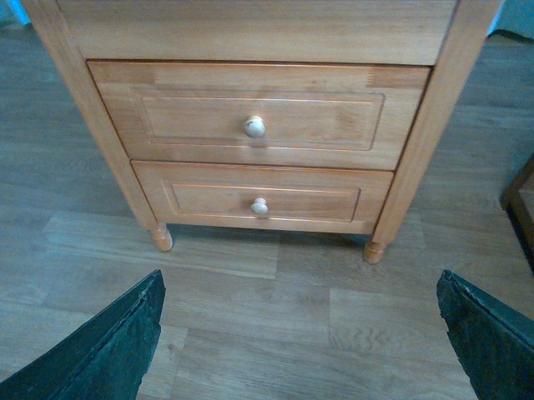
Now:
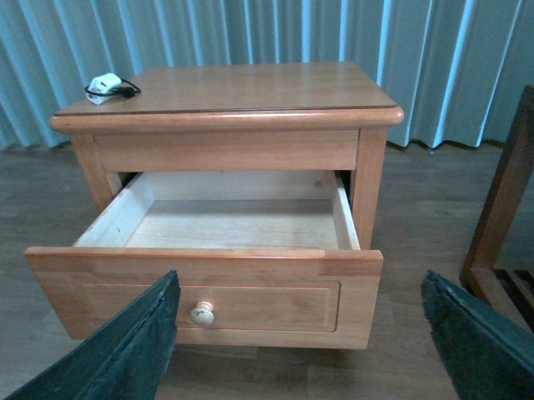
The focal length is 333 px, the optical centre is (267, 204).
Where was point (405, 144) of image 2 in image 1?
hidden
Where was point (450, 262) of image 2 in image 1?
[491, 179]
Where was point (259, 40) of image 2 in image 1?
out of view
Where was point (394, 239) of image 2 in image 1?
hidden
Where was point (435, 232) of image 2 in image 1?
[476, 143]
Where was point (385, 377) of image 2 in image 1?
[412, 303]
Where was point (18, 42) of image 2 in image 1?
out of view
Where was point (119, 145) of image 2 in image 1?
[97, 17]
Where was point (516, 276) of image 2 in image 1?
out of view
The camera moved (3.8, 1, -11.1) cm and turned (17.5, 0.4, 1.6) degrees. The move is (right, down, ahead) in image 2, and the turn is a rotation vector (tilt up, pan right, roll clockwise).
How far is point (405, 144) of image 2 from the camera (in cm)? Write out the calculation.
Match in image 1: hidden, so can't triangulate
Estimated depth ≈ 148.7 cm
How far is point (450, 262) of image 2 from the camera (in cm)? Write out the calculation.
Match in image 1: (491, 179)
Lens distortion: small
Without the rotation = (491, 179) rotated by (-17.5, -0.4, -1.6) degrees = (493, 276)
Disparity in x = 493 - 450 = 43 px
Pixels from centre = 493 - 267 = 226 px
Depth = (focal length · move right - pixels from centre · move ahead) / disparity = (333 · 3.8 - 226 · (-11.1)) / 43 = (1265.4 - (-2508.6)) / 43 = 3774 / 43 = 87.8 cm
